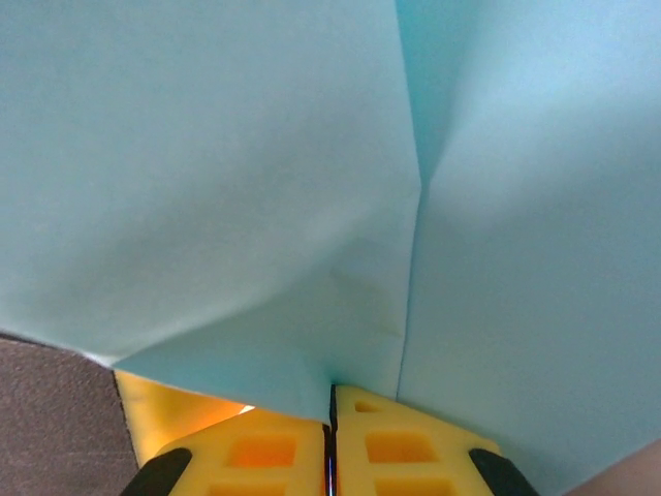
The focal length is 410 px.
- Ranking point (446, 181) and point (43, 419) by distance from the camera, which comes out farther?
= point (446, 181)
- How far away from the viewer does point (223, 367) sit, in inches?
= 2.7
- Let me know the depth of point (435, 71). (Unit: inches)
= 2.9
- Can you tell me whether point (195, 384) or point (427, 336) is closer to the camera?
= point (195, 384)
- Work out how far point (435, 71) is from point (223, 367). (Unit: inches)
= 2.6
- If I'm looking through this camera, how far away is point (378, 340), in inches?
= 3.5
